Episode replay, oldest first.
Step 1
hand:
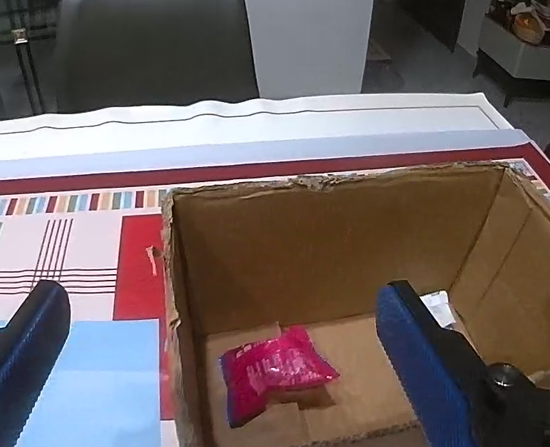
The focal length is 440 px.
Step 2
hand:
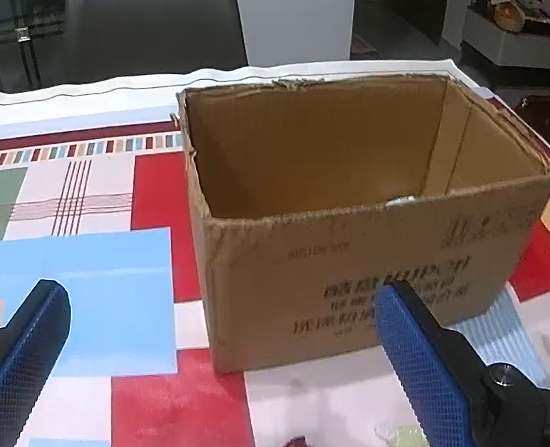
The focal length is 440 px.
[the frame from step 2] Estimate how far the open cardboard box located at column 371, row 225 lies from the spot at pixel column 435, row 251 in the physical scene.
5.8 centimetres
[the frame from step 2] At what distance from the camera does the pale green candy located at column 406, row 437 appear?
26.6 centimetres
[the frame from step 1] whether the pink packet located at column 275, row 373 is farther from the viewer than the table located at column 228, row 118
no
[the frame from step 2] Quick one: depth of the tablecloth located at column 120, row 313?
33.5 centimetres
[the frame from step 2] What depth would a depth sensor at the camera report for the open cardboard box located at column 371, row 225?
22.0 centimetres
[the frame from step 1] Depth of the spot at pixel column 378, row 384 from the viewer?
31.0 centimetres
